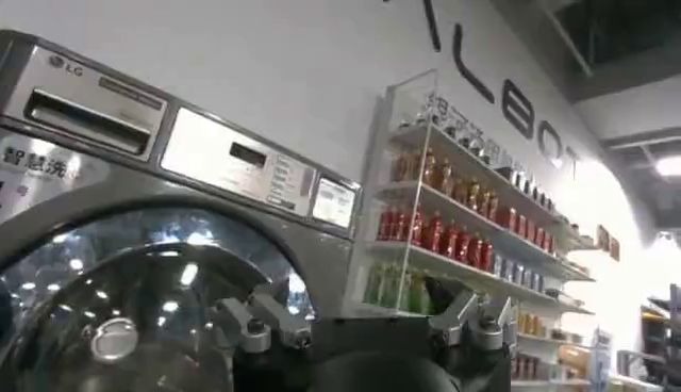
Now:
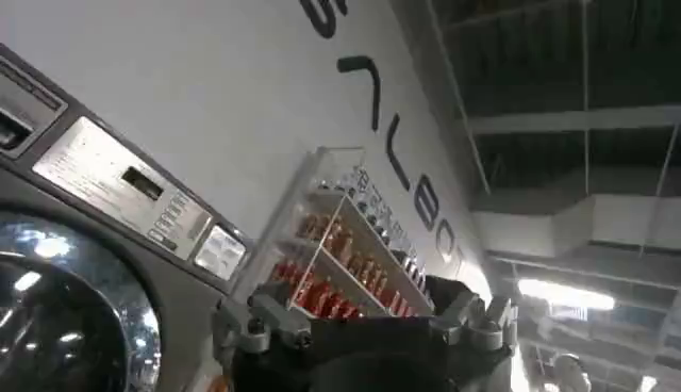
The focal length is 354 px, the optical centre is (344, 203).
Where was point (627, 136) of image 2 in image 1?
out of view
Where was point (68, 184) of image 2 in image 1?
[191, 172]
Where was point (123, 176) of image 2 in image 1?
[230, 152]
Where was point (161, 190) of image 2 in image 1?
[264, 156]
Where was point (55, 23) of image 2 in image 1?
[130, 56]
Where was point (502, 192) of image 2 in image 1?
[609, 67]
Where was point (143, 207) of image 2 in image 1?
[254, 176]
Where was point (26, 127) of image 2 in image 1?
[144, 131]
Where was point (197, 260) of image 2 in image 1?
[315, 214]
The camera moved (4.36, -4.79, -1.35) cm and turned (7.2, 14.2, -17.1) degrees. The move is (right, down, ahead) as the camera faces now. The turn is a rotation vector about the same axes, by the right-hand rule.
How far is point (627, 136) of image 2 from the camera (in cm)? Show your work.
Same point in image 1: out of view, so can't triangulate
Estimated depth ≈ 392.2 cm
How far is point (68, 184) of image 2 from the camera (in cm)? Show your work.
Same point in image 1: (191, 172)
Lens distortion: small
Corrected for the turn = (191, 172) rotated by (-7.2, -14.2, 17.1) degrees = (88, 151)
Parallax in y = 151 - 184 = -33 px
Pixels from centre = 151 - 203 = -52 px
Depth = (focal length * move down - pixels from centre * move ahead) / parallax = (354 * (-4.79) - (-52) * (-1.35)) / (-33) = (-1695.66 - 70.2) / (-33) = -1765.86 / (-33) = 53.5 cm
